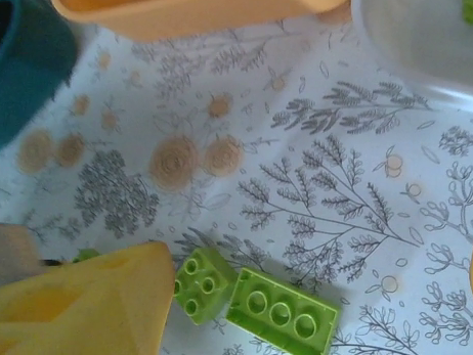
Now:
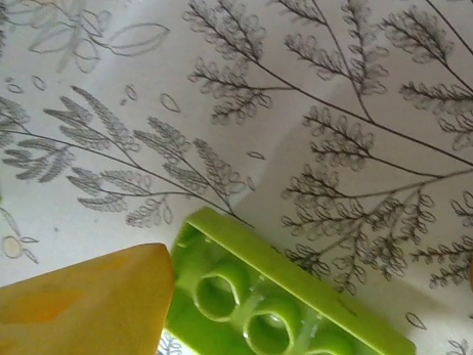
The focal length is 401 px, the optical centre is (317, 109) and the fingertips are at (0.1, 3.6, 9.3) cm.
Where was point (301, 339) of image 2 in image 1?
[294, 314]
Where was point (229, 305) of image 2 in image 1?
[263, 306]
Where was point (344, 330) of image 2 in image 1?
[313, 303]
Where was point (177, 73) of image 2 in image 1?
[235, 212]
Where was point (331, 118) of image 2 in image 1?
[298, 218]
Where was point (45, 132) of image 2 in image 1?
[174, 252]
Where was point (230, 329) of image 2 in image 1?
[263, 317]
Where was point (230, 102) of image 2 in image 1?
[258, 220]
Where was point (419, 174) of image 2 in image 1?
[334, 234]
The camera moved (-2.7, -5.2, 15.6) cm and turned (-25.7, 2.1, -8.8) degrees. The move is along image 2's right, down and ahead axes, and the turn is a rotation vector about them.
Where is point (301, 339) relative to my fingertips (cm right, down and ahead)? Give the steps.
Same point in image 1: (294, 314)
Lens distortion: small
Without the rotation = (294, 314) rotated by (25.7, -2.1, 8.8) degrees = (267, 113)
Parallax in y = 113 - 339 = -226 px
Pixels from centre = 113 - 109 = 4 px
Depth = (focal length * move down - pixels from centre * move ahead) / parallax = (401 * (-5.2) - 4 * 15.6) / (-226) = (-2085.2 - 62.4) / (-226) = -2147.6 / (-226) = 9.5 cm
Right of the camera = (x - centre x) * depth / focal length = (301 - 317) * 9.5 / 401 = -0.4 cm
Down from the camera = (y - centre y) * depth / focal length = (339 - 109) * 9.5 / 401 = 5.4 cm
Offset = (right, down, depth) - fingertips = (-0.4, 5.4, 9.5) - (0.1, 3.6, 9.3) = (-0.5, 1.8, 0.2) cm
If I closed now, would that point be between the fingertips? no
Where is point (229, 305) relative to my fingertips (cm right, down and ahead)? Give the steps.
Same point in image 1: (263, 306)
Lens distortion: small
Without the rotation = (263, 306) rotated by (25.7, -2.1, 8.8) degrees = (240, 103)
Parallax in y = 103 - 305 = -202 px
Pixels from centre = 103 - 109 = -6 px
Depth = (focal length * move down - pixels from centre * move ahead) / parallax = (401 * (-5.2) - (-6) * 15.6) / (-202) = (-2085.2 - (-93.6)) / (-202) = -1991.6 / (-202) = 9.9 cm
Right of the camera = (x - centre x) * depth / focal length = (229 - 317) * 9.9 / 401 = -2.2 cm
Down from the camera = (y - centre y) * depth / focal length = (305 - 109) * 9.9 / 401 = 4.8 cm
Offset = (right, down, depth) - fingertips = (-2.2, 4.8, 9.9) - (0.1, 3.6, 9.3) = (-2.3, 1.2, 0.6) cm
If I closed now, would that point be between the fingertips? maybe
